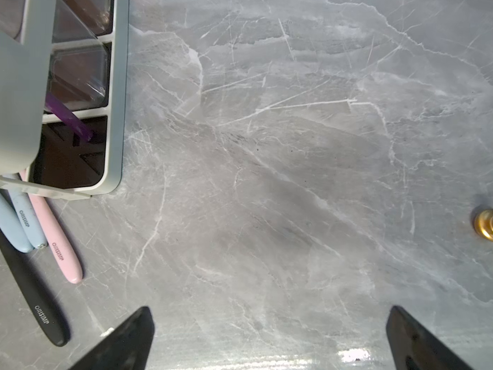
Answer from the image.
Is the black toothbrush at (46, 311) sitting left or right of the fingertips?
left

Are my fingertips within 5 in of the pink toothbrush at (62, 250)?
no

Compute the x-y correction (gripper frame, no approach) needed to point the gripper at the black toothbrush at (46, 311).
19.8 cm left / 9.9 cm down

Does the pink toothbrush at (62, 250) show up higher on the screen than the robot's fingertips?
yes

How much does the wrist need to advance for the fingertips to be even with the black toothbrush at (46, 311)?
7.5 cm

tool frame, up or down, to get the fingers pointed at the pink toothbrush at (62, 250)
down

